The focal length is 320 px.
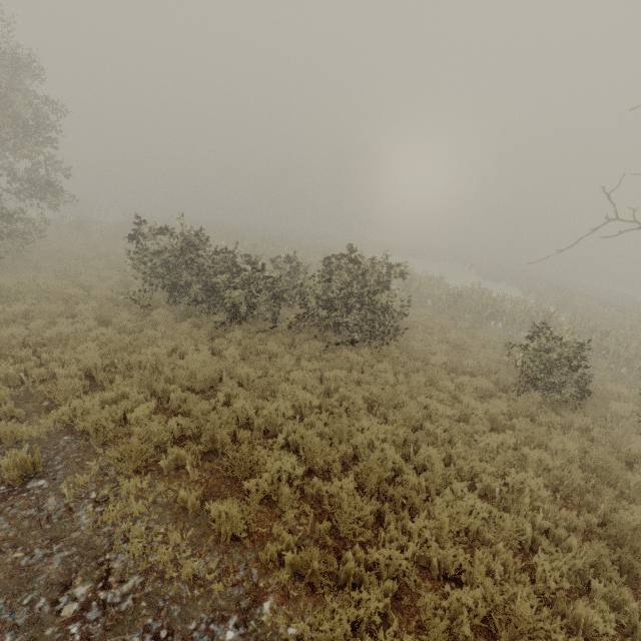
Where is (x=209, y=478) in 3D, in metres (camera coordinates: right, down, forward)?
(-1.90, 2.71, 5.51)

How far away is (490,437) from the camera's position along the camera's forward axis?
7.34 meters

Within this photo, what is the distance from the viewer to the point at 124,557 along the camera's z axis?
4141 mm

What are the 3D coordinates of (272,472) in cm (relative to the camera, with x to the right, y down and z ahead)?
(-77, 247, 521)

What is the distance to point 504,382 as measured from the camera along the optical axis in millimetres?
9891

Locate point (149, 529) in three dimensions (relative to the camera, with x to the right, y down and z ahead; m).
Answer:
(-2.41, 2.95, 4.53)

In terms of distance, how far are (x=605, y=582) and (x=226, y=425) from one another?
654 cm

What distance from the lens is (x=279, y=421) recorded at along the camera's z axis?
6.52m

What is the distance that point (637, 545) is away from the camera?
15.5 feet

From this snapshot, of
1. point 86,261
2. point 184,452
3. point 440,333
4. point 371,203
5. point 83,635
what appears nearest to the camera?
point 83,635

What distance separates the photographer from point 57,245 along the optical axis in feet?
67.2

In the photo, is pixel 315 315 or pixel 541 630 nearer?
pixel 541 630

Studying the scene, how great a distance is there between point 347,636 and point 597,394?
10.3 metres

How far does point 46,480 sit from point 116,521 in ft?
5.00

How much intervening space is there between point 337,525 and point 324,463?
1143 mm

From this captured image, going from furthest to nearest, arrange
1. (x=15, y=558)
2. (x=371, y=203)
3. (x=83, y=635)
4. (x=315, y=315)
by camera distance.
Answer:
(x=371, y=203), (x=315, y=315), (x=15, y=558), (x=83, y=635)

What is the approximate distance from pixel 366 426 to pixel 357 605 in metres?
3.04

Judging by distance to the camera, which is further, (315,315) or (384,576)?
(315,315)

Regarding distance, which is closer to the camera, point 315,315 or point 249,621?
point 249,621

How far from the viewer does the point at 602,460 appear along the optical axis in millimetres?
6988

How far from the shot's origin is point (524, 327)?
16078 millimetres

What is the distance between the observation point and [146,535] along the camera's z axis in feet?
14.6

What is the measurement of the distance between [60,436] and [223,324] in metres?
5.95
